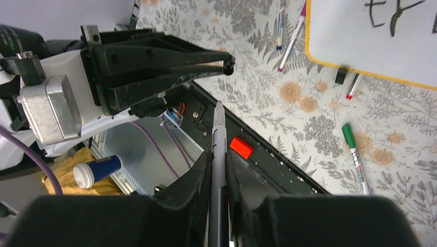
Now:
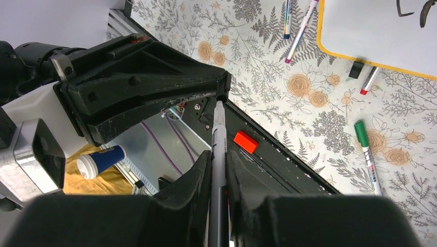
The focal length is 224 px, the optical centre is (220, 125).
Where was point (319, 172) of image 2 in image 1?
[311, 174]
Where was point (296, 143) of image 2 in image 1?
[289, 147]
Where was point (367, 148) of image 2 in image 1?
[354, 150]
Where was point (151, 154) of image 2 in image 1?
[148, 163]
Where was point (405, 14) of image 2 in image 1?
[377, 25]
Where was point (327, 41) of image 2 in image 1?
[314, 50]
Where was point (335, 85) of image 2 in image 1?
[323, 91]
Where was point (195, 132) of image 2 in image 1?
[192, 140]
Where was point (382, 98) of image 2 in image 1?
[365, 102]
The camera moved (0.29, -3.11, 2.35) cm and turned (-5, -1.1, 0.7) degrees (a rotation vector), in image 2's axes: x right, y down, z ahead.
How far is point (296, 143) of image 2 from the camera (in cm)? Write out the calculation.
Same point in image 1: (289, 147)
Lens distortion: small
Corrected for the turn = (289, 147) rotated by (5, 1.1, -0.7) degrees = (294, 127)
Disparity in y = 127 - 143 = -16 px
Pixels from centre = 127 - 125 = 2 px
Depth = (focal length · move down - pixels from centre · move ahead) / disparity = (224 · (-3.11) - 2 · 2.35) / (-16) = (-696.64 - 4.7) / (-16) = -701.34 / (-16) = 43.8 cm
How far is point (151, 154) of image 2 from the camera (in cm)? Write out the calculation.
Same point in image 1: (148, 163)
Lens distortion: small
Corrected for the turn = (148, 163) rotated by (5, 1.1, -0.7) degrees = (154, 144)
Disparity in y = 144 - 154 = -10 px
Pixels from centre = 144 - 125 = 19 px
Depth = (focal length · move down - pixels from centre · move ahead) / disparity = (224 · (-3.11) - 19 · 2.35) / (-10) = (-696.64 - 44.65) / (-10) = -741.29 / (-10) = 74.1 cm
